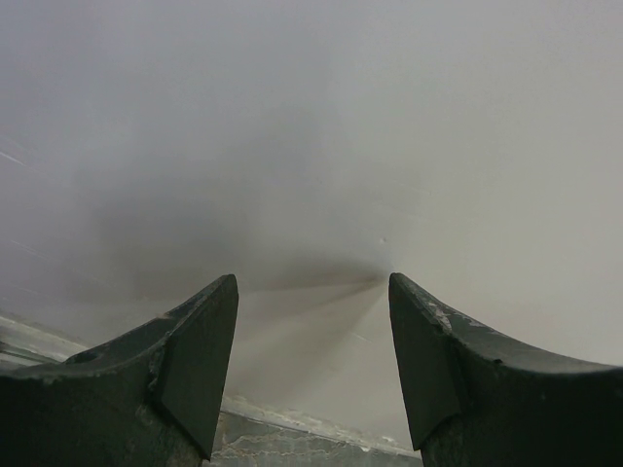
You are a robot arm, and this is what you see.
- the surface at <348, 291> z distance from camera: 6 inches.
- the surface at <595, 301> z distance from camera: 6 inches.
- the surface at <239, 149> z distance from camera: 5 inches.
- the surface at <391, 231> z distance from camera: 5 inches.
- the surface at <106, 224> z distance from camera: 6 inches.
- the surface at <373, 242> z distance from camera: 6 inches.
